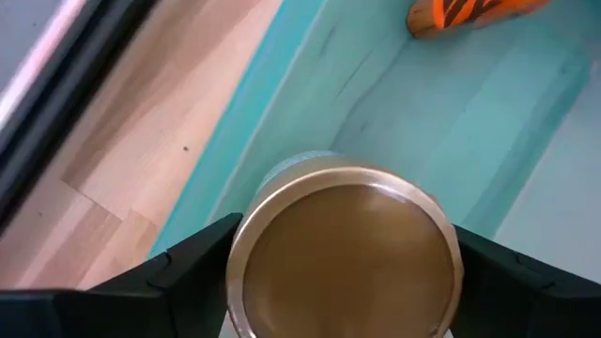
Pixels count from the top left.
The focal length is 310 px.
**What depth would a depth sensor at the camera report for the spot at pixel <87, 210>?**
18.5 centimeters.

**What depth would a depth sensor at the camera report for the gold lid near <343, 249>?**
7.7 centimeters.

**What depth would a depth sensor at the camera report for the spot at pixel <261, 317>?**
7.8 centimeters.

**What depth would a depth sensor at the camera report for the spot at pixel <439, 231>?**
7.7 centimeters.

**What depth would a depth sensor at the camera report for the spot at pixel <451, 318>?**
7.9 centimeters.

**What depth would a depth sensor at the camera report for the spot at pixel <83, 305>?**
3.9 centimeters.

